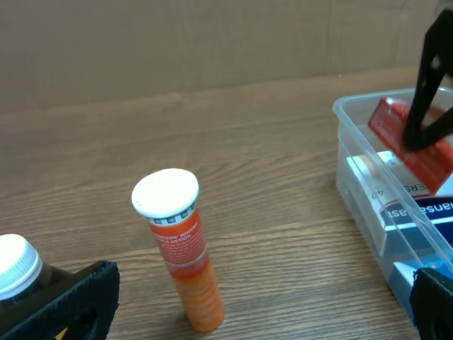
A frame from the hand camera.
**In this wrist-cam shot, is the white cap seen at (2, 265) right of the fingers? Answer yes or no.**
no

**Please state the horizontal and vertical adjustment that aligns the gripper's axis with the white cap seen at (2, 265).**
left by 5.3 in, down by 1.6 in

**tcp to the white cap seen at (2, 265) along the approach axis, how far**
~1.9 in

